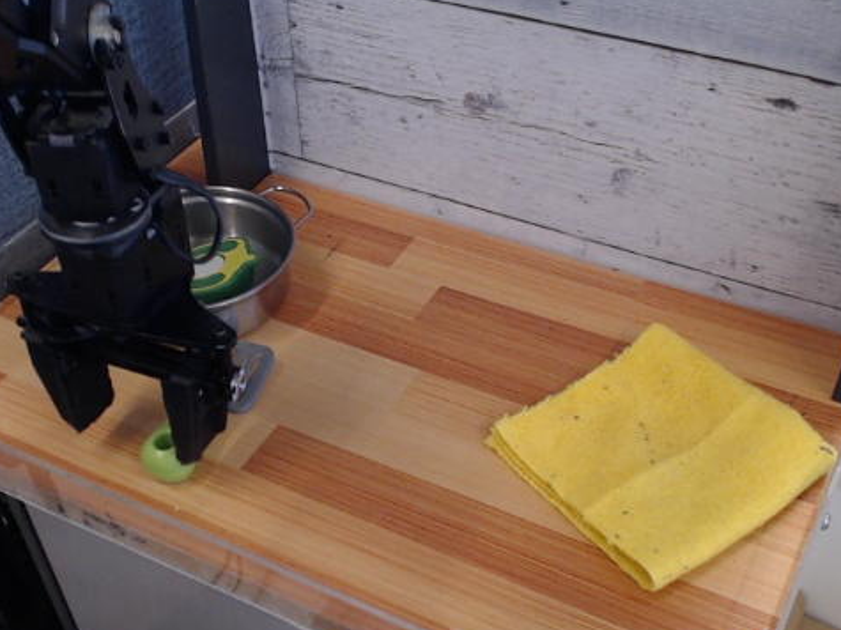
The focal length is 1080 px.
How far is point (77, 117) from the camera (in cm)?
36.9
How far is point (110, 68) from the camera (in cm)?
34.0
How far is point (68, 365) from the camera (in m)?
0.445
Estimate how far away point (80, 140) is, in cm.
35.9
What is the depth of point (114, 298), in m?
0.400
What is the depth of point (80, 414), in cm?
46.3
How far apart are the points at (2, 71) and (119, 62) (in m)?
0.038
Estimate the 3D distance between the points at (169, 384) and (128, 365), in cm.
2.9
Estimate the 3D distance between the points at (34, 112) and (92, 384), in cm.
12.6
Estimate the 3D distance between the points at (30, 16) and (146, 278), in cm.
12.0
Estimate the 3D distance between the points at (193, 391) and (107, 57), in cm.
12.9
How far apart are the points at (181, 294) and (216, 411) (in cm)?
5.4
